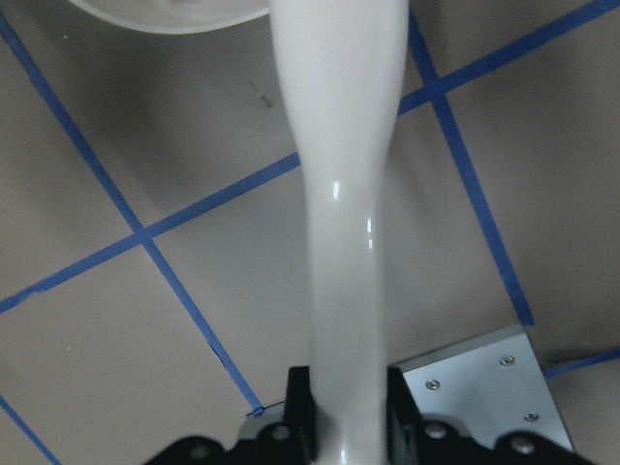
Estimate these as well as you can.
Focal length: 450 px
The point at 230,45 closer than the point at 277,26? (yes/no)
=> no
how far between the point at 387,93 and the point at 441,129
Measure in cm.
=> 18.0cm
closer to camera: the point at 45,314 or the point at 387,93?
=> the point at 387,93
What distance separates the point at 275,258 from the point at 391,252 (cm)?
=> 8.9cm
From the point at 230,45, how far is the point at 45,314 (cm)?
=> 28.4cm
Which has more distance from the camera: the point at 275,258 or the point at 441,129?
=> the point at 275,258
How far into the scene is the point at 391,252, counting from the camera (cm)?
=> 33.3cm
